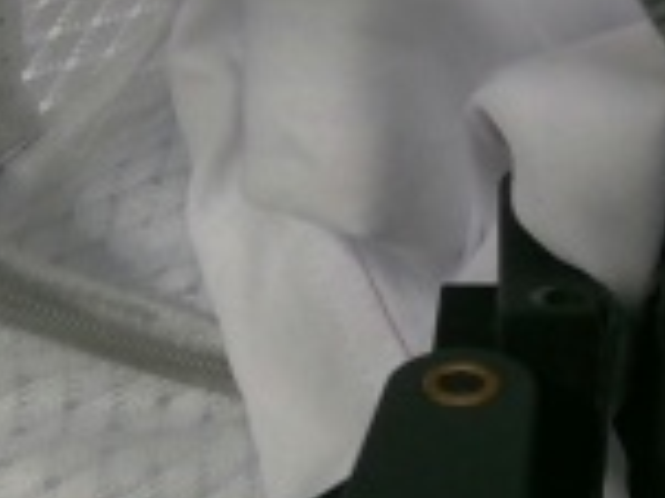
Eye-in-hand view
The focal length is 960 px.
Query: What's the distance to the surface at <565, 341> from the camera position?
Options: 75 mm | 34 mm
Result: 75 mm
Query: distance from the surface at <570, 456> to the surface at <592, 319> (mm)?
Result: 11 mm
Query: Could you estimate how far the surface at <530, 293> is from the camera?
Options: 78 mm | 43 mm | 13 mm | 23 mm
Result: 78 mm
Query: Is it more than 40 mm from the camera to the surface at <570, 456>?
Options: No | Yes
Result: Yes
Query: Estimate depth: the surface at <592, 319>.
Options: 45 mm | 75 mm
Result: 75 mm
Query: Could you work out the distance between the surface at <530, 293> and the surface at <491, 381> (mm)?
Result: 11 mm
